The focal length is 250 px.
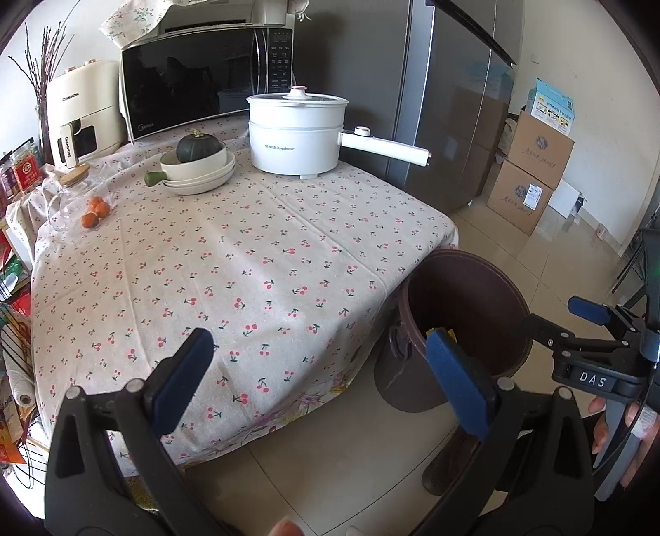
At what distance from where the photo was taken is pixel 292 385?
25.5 cm

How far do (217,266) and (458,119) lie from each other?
787 millimetres

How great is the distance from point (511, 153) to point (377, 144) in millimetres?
1023

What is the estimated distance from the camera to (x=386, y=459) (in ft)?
1.297

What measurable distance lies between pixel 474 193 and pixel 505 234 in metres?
0.266

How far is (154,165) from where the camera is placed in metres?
0.532

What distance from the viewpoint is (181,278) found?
0.318 m

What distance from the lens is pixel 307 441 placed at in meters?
0.422

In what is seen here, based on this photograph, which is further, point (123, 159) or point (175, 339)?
point (123, 159)

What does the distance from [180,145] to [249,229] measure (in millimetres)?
269

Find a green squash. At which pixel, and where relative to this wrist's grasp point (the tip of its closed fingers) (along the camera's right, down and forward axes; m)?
[197,147], offset (-0.247, -0.264, 0.309)

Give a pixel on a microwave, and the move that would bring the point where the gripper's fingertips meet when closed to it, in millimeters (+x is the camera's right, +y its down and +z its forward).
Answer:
(198, 78), offset (-291, -472, 317)

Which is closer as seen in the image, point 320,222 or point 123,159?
point 320,222

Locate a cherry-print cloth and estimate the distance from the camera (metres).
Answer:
(231, 264), 0.344 metres

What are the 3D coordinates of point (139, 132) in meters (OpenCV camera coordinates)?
(-0.427, -0.302, 0.436)

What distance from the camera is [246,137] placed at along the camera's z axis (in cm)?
66.2

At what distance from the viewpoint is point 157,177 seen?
414 mm

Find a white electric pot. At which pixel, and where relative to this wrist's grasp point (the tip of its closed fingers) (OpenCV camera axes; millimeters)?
[297,132], offset (-43, -291, 336)

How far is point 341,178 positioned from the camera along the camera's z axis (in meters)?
0.566

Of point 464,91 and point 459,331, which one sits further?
point 464,91

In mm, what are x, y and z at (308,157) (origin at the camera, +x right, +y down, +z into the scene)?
(-22, -218, 513)
